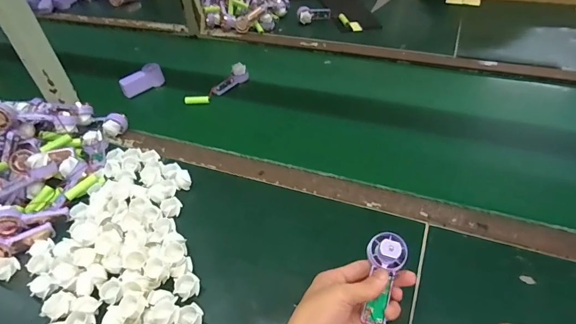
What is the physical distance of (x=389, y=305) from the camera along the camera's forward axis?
1.218 feet

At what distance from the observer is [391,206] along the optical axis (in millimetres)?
536

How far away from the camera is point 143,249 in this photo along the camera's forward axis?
18.75 inches

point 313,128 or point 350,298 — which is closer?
point 350,298

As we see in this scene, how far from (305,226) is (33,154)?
438 millimetres

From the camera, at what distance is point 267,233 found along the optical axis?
22.33 inches

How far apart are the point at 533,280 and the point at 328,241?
10.03 inches

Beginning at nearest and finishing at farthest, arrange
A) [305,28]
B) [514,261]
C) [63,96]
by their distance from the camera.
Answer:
[514,261], [63,96], [305,28]

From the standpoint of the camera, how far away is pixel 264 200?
0.581m

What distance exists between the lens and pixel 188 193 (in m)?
0.588

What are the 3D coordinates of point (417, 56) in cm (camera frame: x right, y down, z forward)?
(29.3, -24.0, 83.9)

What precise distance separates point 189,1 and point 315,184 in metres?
0.657

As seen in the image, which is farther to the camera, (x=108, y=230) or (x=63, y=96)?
(x=63, y=96)

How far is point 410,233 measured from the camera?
1.653 feet

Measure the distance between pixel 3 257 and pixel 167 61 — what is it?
1.885ft

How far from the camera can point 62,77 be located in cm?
66.4

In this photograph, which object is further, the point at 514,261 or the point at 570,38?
the point at 570,38

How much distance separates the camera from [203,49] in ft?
3.216

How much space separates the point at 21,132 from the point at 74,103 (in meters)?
0.096

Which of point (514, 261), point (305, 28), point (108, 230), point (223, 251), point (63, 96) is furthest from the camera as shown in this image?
point (305, 28)

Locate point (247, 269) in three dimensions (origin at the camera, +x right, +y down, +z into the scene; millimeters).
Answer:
(-59, 158, 551)

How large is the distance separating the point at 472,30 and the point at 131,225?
105.3 centimetres

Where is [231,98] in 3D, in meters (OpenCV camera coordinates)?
(-0.122, -0.140, 0.815)
